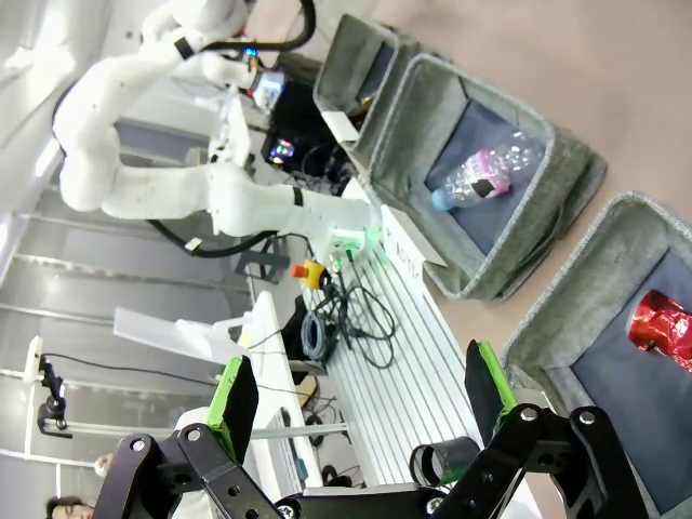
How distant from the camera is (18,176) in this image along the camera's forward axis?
2.27 m

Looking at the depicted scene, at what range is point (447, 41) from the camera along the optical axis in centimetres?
60.6

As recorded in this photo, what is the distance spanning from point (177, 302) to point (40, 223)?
147.8cm

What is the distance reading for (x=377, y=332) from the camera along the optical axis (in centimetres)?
90.5

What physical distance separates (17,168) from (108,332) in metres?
1.52

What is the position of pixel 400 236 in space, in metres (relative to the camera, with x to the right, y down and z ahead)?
(0.072, -0.042, 0.527)

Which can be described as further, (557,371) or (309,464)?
(309,464)

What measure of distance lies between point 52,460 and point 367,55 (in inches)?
108.19

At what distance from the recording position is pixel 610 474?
6.8cm

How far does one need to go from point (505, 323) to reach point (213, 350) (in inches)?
34.93

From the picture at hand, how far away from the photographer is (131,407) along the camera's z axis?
2.45m

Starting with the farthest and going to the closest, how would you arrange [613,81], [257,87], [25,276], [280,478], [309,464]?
[25,276] > [257,87] > [280,478] > [309,464] > [613,81]

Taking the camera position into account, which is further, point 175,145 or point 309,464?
point 175,145

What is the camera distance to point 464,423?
25.89 inches

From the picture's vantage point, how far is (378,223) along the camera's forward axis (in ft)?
3.08

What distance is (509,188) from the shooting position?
47.4 cm

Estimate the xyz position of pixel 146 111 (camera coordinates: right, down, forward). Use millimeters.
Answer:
(-2710, -2100, 4573)

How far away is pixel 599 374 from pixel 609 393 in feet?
0.07

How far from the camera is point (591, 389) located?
1.120 feet

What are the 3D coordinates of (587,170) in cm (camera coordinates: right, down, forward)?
(26.0, -10.5, 36.2)

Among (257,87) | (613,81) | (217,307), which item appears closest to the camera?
(613,81)

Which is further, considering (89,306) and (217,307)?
(217,307)

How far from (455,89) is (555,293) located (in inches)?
14.37
